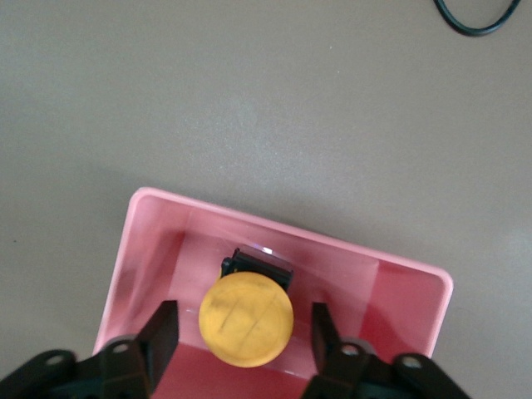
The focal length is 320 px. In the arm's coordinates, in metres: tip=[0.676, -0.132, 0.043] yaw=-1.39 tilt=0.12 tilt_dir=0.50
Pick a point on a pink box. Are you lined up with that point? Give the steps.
Pink box: at (386, 299)
Going straight down, the gripper lands at: (246, 317)
Offset right in the picture ~ 0.078 m
Offset up in the picture ~ 0.001 m
Picture right, in the arm's axes = (cos(yaw), sin(yaw)) = (cos(-1.39), sin(-1.39)) = (0.180, -0.984)
Picture up, in the arm's axes = (-sin(yaw), cos(yaw)) = (0.984, 0.180)
Move = offset right * picture right + offset up * picture up = 0.078 * (0.180, -0.984) + 0.001 * (0.984, 0.180) = (0.015, -0.077) m
New position = tip + move = (0.676, -0.132) + (0.015, -0.077) = (0.691, -0.209) m
Length of the move = sqrt(0.015**2 + (-0.077)**2) = 0.078 m
Lined up (within 0.02 m)? 0.078 >= 0.02, so no
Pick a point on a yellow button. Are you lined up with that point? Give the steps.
Yellow button: at (246, 313)
Going straight down, the gripper lands at: (246, 317)
Offset right in the picture ~ 0.004 m
Offset up in the picture ~ 0.015 m
Picture right, in the arm's axes = (cos(yaw), sin(yaw)) = (cos(-1.39), sin(-1.39)) = (0.180, -0.984)
Picture up, in the arm's axes = (-sin(yaw), cos(yaw)) = (0.984, 0.180)
Move = offset right * picture right + offset up * picture up = 0.004 * (0.180, -0.984) + 0.015 * (0.984, 0.180) = (0.015, -0.001) m
New position = tip + move = (0.676, -0.132) + (0.015, -0.001) = (0.691, -0.133) m
Length of the move = sqrt(0.015**2 + (-0.001)**2) = 0.015 m
Lined up (within 0.02 m)? 0.015 < 0.02, so yes
